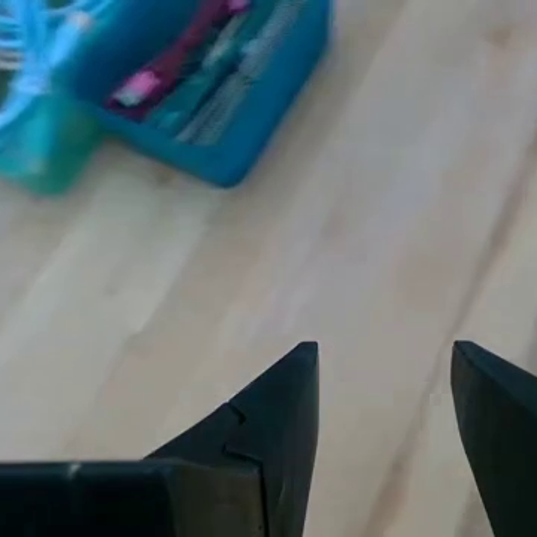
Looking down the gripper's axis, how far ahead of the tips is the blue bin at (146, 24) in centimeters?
30.7cm
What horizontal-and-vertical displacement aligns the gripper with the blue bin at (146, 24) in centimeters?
left: 15.5cm and up: 10.8cm
